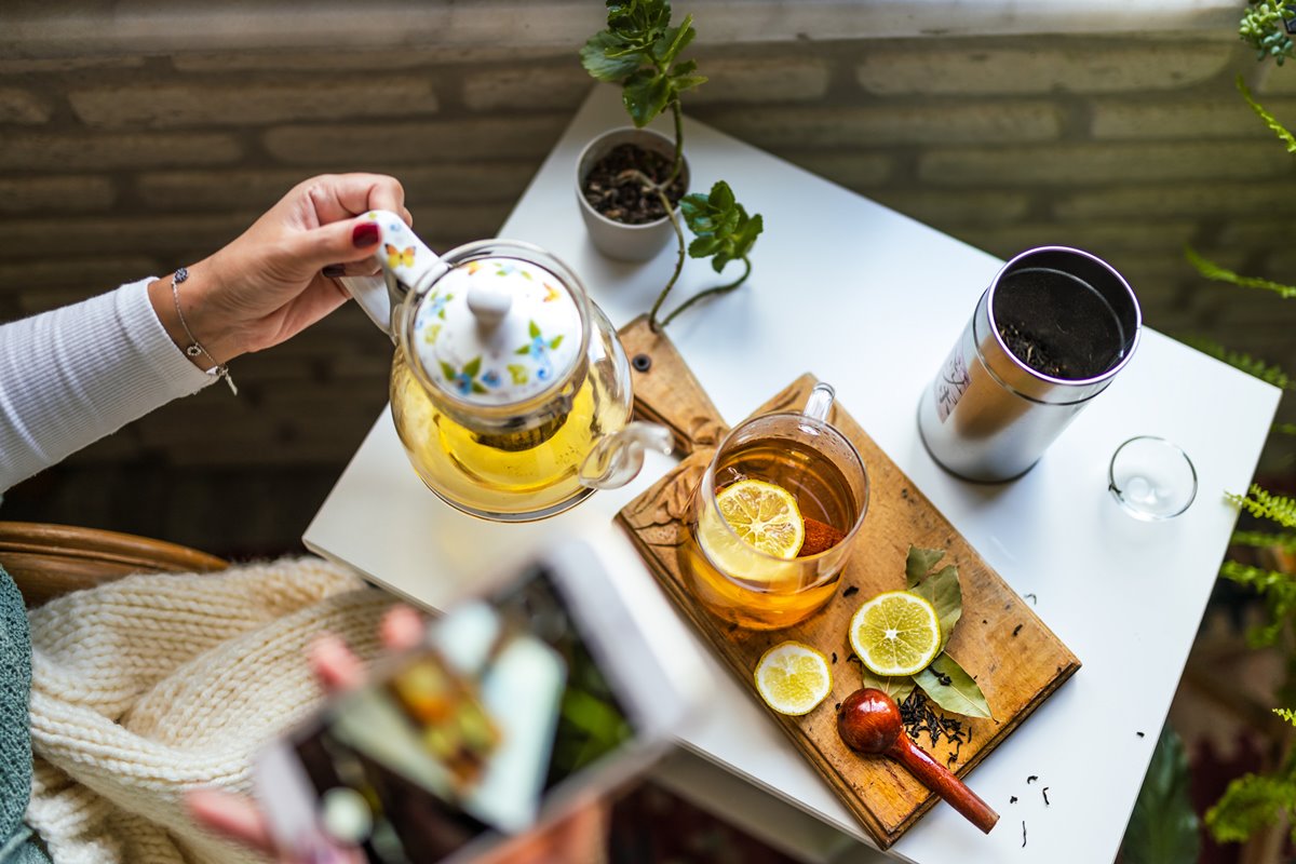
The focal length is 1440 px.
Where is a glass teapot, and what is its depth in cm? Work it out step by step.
Location: (503, 376)
Opposite edges: (370, 213), (594, 489)
Span in pixels = √((594 − 370)² + (489 − 213)²) = 355 px
True span ≈ 18.5 cm
Distance from the camera = focal length × true span ÷ span in pixels = 1440 × 18.5 ÷ 355 = 75.0 cm
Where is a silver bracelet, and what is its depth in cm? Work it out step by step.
Location: (193, 339)
Opposite edges: (171, 277), (235, 395)
Span in pixels = √((235 − 171)² + (395 − 277)²) = 134 px
True span ≈ 8.2 cm
Distance from the camera = focal length × true span ÷ span in pixels = 1440 × 8.2 ÷ 134 = 88.1 cm
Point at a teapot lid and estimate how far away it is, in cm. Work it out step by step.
Location: (498, 331)
Opposite edges: (409, 339), (583, 322)
Span in pixels = √((583 − 409)² + (339 − 322)²) = 175 px
True span ≈ 8.6 cm
Distance from the camera = focal length × true span ÷ span in pixels = 1440 × 8.6 ÷ 175 = 70.8 cm
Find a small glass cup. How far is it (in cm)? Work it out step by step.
Location: (817, 500)
Opposite edges: (731, 622), (829, 387)
Span in pixels = √((829 − 731)² + (622 − 387)²) = 255 px
True span ≈ 14.6 cm
Distance from the camera = focal length × true span ÷ span in pixels = 1440 × 14.6 ÷ 255 = 82.4 cm
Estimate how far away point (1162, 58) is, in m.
1.067
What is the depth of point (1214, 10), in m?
0.998
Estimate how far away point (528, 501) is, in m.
0.810
